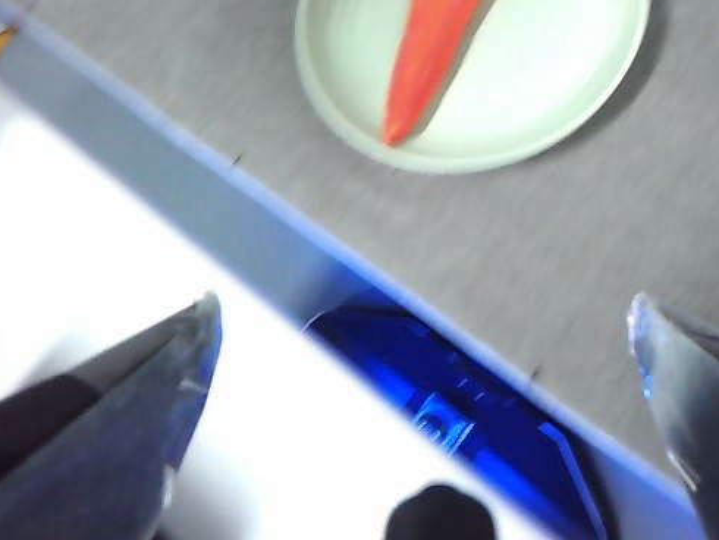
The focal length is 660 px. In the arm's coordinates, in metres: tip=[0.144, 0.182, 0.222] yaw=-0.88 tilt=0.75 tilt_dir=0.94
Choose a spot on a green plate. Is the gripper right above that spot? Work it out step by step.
Green plate: at (559, 22)
Going straight down, the gripper lands at: (520, 383)
Error right in the picture ≈ 0.031 m
Error up in the picture ≈ 0.196 m
Picture right, in the arm's axes = (cos(yaw), sin(yaw)) = (cos(-0.88), sin(-0.88)) = (0.637, -0.771)
Picture up, in the arm's axes = (-sin(yaw), cos(yaw)) = (0.771, 0.637)
Move = error right · picture right + error up · picture up = 0.031 · (0.637, -0.771) + 0.196 · (0.771, 0.637) = (0.171, 0.101) m
Goal = tip + move = (0.144, 0.182) + (0.171, 0.101) = (0.315, 0.283) m
Distance to move = √(0.171² + 0.101²) = 0.199 m
Lined up (within 0.02 m)? 0.199 ≥ 0.02, so no
